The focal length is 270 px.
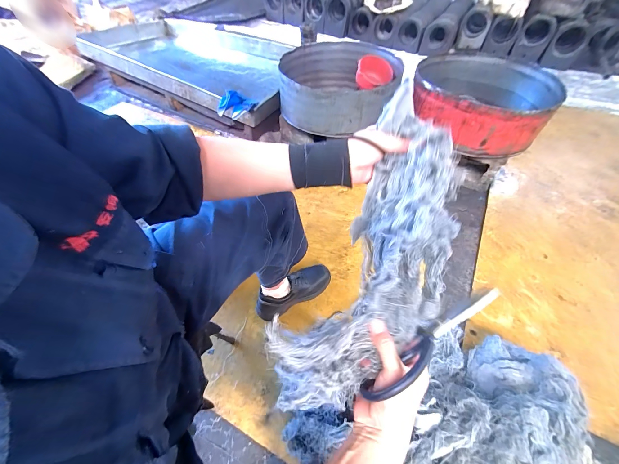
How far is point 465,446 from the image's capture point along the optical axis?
1.732ft

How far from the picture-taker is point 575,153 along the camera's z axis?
4.331ft

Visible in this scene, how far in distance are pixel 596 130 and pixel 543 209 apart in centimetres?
81.6

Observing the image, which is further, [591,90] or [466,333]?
[591,90]

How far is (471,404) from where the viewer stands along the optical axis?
0.581 m

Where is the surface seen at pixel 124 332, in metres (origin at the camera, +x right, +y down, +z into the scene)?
(-0.176, 0.096, 0.252)

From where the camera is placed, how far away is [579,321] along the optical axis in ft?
2.764

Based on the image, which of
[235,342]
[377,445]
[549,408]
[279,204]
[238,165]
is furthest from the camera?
[235,342]

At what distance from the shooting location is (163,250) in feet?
1.509

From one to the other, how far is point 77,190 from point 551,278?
1.267 metres

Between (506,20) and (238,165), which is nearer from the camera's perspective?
(238,165)

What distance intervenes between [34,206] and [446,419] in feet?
2.452

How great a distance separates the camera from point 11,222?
16.2 centimetres

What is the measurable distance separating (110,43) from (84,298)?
8.410 ft

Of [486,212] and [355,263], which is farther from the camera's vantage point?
[486,212]

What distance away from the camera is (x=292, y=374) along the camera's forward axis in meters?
0.361

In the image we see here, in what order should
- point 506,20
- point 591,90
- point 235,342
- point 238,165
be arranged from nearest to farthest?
point 238,165 → point 235,342 → point 591,90 → point 506,20

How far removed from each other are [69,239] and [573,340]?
120.5 cm

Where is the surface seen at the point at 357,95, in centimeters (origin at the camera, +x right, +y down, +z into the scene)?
(18.6, -52.5, 101.9)

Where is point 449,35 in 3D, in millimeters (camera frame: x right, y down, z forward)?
(1029, -1442, 1947)

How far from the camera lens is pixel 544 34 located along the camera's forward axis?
1.912 metres

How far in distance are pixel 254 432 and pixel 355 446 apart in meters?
0.533

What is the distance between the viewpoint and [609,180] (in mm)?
1224
